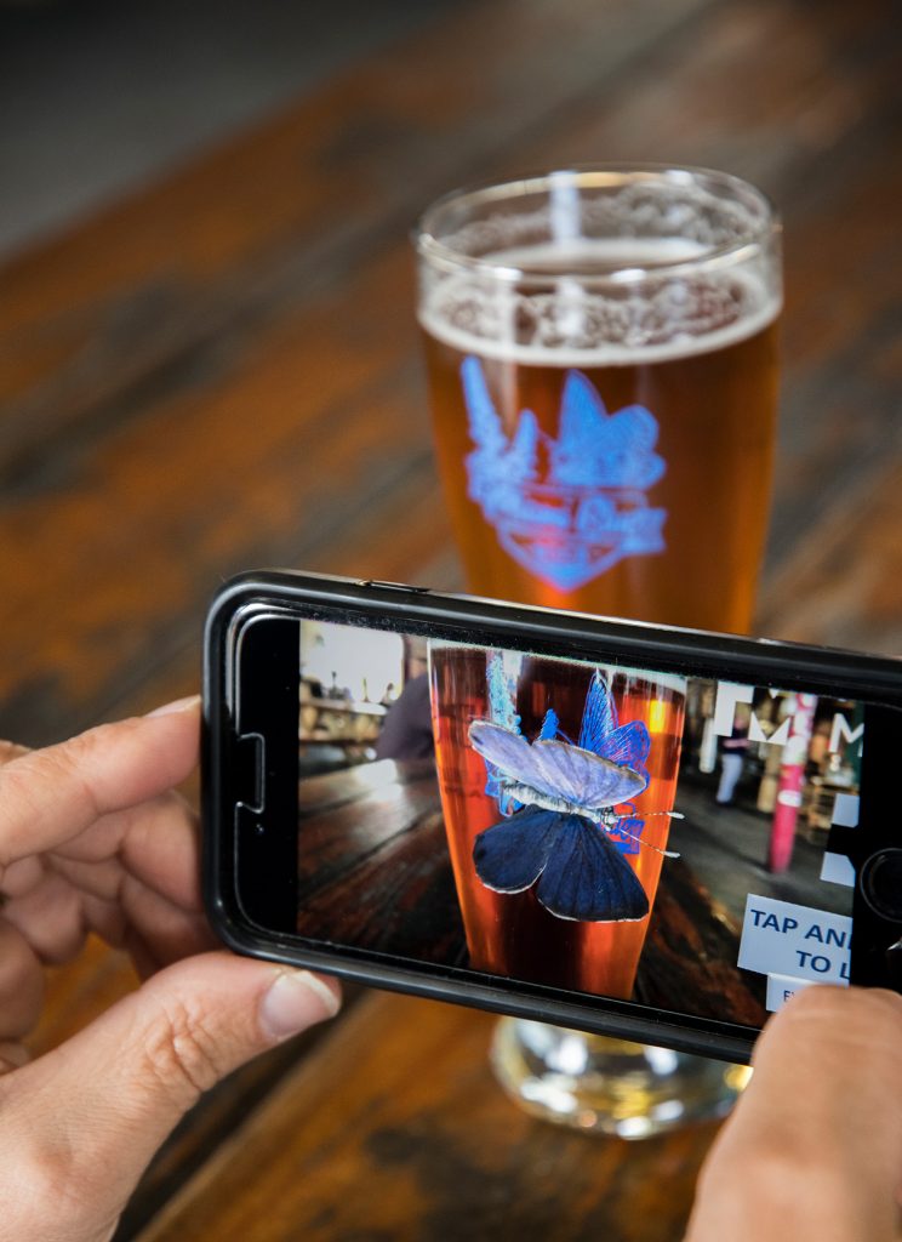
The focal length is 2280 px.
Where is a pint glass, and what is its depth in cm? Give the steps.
Pixel: (606, 386)
Opposite edges: (581, 170), (637, 617)
Apparent size = √((637 − 581)² + (617 − 170)²) = 450 px
Real size ≈ 9.9 cm
Distance from the camera = focal length × real size ÷ apparent size = 2280 × 9.9 ÷ 450 = 50.2 cm
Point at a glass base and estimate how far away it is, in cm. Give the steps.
Pixel: (609, 1080)
Opposite edges: (492, 1063), (734, 1099)
Apparent size = √((734 − 492)² + (1099 − 1063)²) = 245 px
Real size ≈ 5.1 cm
Distance from the camera = focal length × real size ÷ apparent size = 2280 × 5.1 ÷ 245 = 47.5 cm
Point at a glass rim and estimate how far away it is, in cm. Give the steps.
Pixel: (598, 178)
Opposite edges: (412, 231), (780, 216)
Apparent size = √((780 − 412)² + (231 − 216)²) = 368 px
Real size ≈ 8.5 cm
Distance from the camera = focal length × real size ÷ apparent size = 2280 × 8.5 ÷ 368 = 52.7 cm
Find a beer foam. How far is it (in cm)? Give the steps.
Pixel: (598, 309)
Opposite edges: (420, 312), (780, 300)
Apparent size = √((780 − 420)² + (312 − 300)²) = 360 px
Real size ≈ 7.8 cm
Distance from the camera = focal length × real size ÷ apparent size = 2280 × 7.8 ÷ 360 = 49.4 cm
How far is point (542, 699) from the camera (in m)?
0.423
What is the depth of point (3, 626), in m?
0.622
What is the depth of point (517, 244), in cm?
55.4
